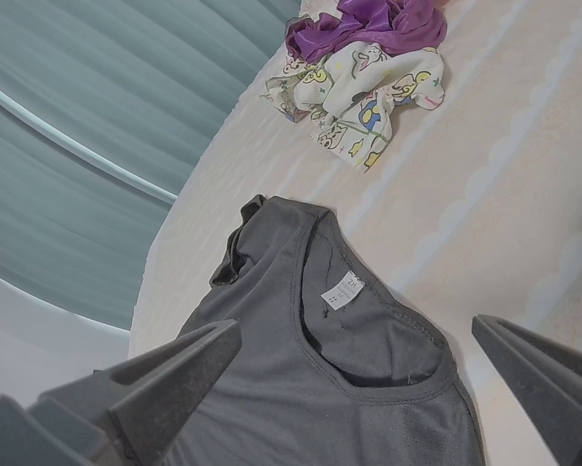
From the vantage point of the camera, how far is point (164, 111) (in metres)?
1.343

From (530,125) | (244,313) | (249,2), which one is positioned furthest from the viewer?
(249,2)

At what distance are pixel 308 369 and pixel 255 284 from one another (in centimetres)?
13.3

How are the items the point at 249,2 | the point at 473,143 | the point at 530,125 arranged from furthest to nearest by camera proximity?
1. the point at 249,2
2. the point at 473,143
3. the point at 530,125

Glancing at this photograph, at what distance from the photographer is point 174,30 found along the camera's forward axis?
1086 mm

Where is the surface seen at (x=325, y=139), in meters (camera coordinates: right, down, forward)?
(0.041, -0.115, 0.302)

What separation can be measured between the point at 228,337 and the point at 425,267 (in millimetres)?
129

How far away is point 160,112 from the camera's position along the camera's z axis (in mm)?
1338

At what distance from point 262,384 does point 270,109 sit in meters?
0.576

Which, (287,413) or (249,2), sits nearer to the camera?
(287,413)

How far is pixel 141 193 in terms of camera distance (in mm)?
1596

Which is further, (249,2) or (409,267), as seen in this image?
(249,2)

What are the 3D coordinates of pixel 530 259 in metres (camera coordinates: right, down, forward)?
(0.127, 0.019, 0.101)

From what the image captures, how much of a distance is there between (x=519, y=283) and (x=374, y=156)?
6.57 inches

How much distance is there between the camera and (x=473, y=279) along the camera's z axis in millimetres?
126

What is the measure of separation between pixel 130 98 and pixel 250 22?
2.619 ft

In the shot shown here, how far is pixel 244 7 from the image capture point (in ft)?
3.582

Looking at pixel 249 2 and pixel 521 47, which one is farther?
pixel 249 2

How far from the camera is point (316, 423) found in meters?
0.179

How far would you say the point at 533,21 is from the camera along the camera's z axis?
112mm

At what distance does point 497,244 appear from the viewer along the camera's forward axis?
119mm

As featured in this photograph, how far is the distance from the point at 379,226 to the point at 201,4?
1.561 m

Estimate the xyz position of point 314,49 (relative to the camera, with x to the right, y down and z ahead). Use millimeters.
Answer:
(20, -235, 280)
